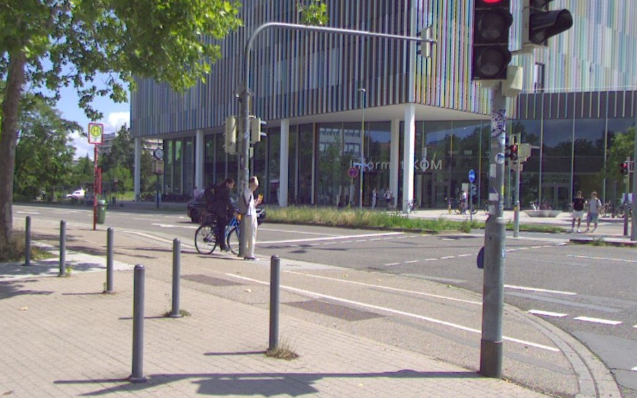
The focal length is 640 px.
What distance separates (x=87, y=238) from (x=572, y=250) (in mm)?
12508

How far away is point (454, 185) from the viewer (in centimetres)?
6052

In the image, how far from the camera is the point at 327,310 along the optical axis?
7797 millimetres

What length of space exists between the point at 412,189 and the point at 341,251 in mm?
33670

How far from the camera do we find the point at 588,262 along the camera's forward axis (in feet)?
48.5

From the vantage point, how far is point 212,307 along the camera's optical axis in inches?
290

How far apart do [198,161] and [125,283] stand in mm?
62717

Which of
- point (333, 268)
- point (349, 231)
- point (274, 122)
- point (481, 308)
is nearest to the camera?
point (481, 308)

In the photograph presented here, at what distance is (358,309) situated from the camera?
8.09 meters

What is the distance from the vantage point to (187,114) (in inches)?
2789

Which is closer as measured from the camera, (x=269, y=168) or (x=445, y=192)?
(x=445, y=192)

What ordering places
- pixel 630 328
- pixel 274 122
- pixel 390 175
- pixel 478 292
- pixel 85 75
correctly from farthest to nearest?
pixel 274 122
pixel 390 175
pixel 85 75
pixel 478 292
pixel 630 328

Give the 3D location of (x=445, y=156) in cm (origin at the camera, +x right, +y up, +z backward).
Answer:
(1138, 374, -6072)

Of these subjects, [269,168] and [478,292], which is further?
[269,168]

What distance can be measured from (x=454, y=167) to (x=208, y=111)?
84.7ft

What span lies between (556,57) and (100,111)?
181ft

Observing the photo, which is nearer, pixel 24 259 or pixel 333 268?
pixel 24 259

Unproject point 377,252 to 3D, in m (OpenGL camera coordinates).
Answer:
(1.47, -1.33, -16.91)

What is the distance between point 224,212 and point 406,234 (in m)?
9.65

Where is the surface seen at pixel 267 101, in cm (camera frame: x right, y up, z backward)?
(-494, 895, -6119)

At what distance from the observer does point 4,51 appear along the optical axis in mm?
7324

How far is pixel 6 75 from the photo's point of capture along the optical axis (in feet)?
38.9

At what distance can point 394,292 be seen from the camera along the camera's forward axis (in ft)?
32.0
